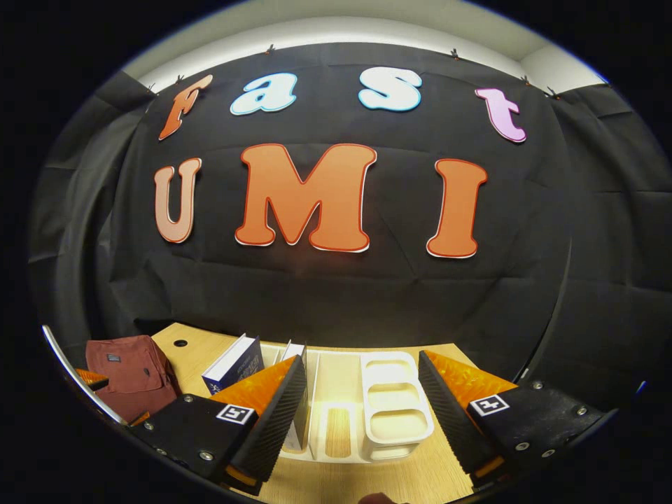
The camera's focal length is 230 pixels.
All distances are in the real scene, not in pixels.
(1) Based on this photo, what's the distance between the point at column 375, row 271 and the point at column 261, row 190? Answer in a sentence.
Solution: The point at column 261, row 190 lies at a distance from the point at column 375, row 271 of about 38.3 centimetres.
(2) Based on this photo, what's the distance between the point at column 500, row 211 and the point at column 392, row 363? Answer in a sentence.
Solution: The point at column 392, row 363 lies at a distance from the point at column 500, row 211 of about 54.1 centimetres.
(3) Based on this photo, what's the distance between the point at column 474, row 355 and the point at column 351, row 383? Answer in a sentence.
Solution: The point at column 351, row 383 lies at a distance from the point at column 474, row 355 of about 57.1 centimetres.
